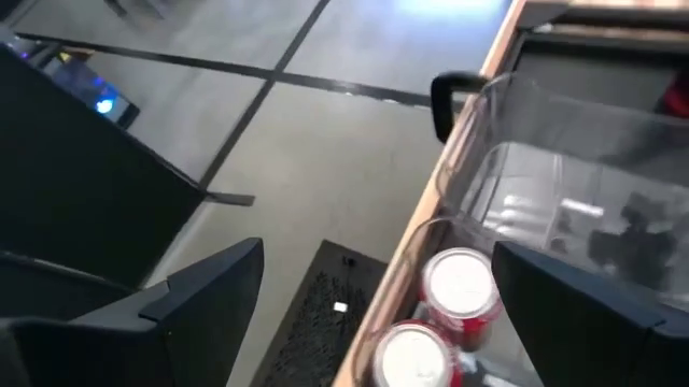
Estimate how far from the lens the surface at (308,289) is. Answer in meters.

0.702 meters

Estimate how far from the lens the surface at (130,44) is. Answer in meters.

2.677 meters

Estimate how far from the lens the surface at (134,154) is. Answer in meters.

1.294 meters

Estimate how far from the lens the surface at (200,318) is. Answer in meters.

0.070 meters

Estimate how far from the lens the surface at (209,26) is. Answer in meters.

2.431 meters

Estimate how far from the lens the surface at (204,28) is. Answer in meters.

2.444 meters

